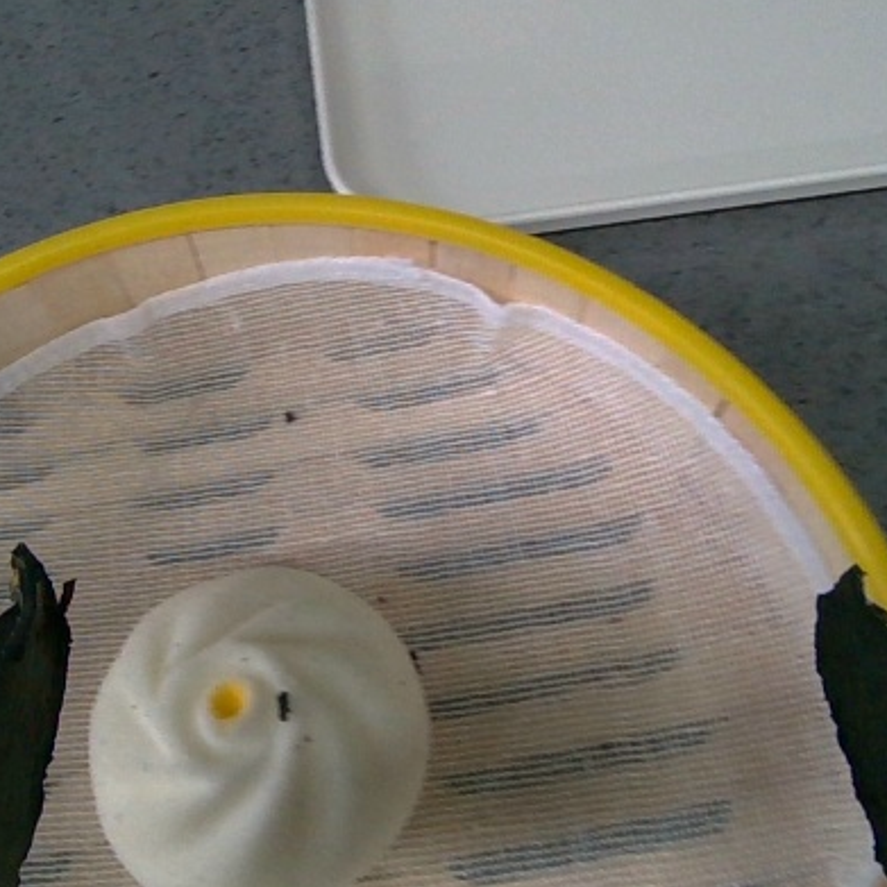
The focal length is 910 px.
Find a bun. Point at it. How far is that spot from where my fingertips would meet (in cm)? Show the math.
Where the fingertips would meet: at (430, 622), depth ≈ 10.2 cm
Bun: at (259, 747), depth ≈ 13.3 cm
Ahead = object depth − fingertip depth = 13.3 − 10.2 = 3.1 cm
Right of the fingertips ≈ -2.2 cm
Down from the fingertips ≈ 2.5 cm
Straight-line distance = √(ahead² + right² + down²) = √(3.1² + (-2.2)² + 2.5²) = 4.5 cm
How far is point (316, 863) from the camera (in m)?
0.14
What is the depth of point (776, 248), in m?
0.25
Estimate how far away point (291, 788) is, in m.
0.13
